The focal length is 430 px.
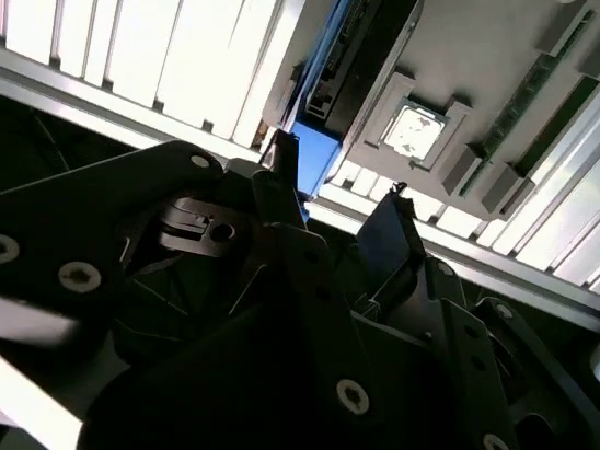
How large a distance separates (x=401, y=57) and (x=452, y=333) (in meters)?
0.25

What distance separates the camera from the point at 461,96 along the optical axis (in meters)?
0.30

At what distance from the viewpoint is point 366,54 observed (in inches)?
6.07

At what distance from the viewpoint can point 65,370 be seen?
0.208ft

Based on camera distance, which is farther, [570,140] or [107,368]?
[570,140]

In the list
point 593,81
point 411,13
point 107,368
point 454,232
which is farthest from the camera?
point 454,232

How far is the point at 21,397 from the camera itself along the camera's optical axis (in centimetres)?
6.3

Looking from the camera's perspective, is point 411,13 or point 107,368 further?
point 411,13

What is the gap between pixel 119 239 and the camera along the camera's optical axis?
0.265ft

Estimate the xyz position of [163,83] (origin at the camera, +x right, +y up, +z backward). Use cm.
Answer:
(-10.1, 10.4, -31.7)

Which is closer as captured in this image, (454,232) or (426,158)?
(426,158)

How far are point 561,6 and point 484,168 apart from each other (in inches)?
4.33

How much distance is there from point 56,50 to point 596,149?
1.331 ft

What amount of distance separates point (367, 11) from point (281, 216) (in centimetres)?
8.7

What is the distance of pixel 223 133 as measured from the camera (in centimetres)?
33.4

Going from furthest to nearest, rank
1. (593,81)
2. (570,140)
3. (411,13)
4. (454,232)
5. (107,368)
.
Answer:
1. (454,232)
2. (570,140)
3. (593,81)
4. (411,13)
5. (107,368)

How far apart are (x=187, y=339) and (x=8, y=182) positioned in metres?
1.49

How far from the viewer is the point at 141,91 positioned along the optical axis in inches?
12.60

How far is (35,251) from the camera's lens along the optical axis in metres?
0.07

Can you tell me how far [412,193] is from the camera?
0.35 meters

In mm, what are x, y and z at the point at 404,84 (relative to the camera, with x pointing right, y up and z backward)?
(71, 95, -291)

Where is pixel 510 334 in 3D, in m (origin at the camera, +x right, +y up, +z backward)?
(0.054, -0.028, -0.111)

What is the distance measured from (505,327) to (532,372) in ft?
0.04
